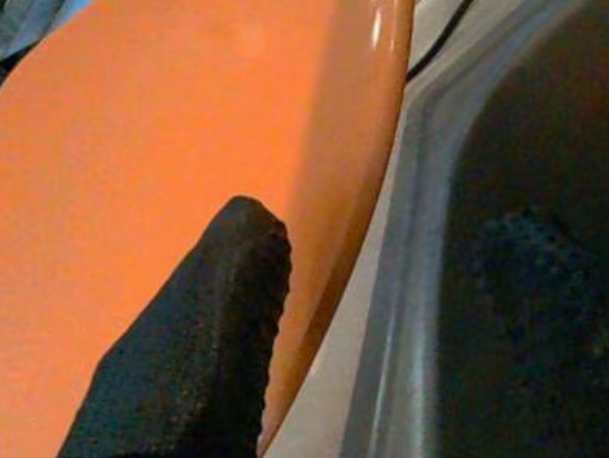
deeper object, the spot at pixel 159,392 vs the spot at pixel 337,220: The spot at pixel 337,220.
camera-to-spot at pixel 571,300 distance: 7.5 centimeters.
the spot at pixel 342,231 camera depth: 11.7 centimeters.
